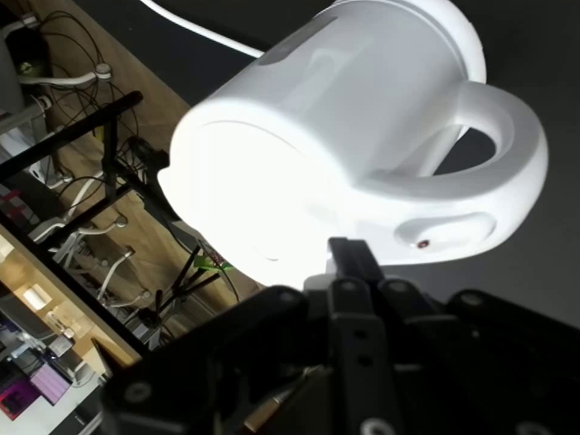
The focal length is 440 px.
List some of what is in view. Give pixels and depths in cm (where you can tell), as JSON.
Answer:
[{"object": "handle", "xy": [521, 163], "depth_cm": 17.7}, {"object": "lid", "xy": [255, 187]}, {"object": "white electric kettle", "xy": [364, 121], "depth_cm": 19.6}, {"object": "grey side panel", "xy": [299, 40]}]

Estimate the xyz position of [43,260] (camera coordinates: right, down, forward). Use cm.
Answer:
(-78.9, 13.7, 138.5)

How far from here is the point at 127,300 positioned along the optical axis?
3.737m

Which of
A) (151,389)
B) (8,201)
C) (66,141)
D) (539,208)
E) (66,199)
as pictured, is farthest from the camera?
(66,199)

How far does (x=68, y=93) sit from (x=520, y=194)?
2.398 metres

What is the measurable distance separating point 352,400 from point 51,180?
10.170ft

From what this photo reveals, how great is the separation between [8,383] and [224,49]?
14.241ft

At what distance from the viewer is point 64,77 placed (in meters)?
2.158

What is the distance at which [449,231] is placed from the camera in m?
0.177

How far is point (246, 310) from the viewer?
11.3 cm

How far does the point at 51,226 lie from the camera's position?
7.307 feet

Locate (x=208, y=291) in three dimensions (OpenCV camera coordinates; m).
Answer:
(-0.479, 0.435, 2.583)

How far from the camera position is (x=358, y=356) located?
3.59 inches

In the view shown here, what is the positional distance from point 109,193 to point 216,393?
7.866 feet

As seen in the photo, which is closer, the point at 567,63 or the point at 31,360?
the point at 567,63

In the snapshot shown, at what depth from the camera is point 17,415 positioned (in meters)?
3.640

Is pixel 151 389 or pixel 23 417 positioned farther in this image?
pixel 23 417

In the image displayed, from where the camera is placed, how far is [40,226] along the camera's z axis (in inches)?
83.54
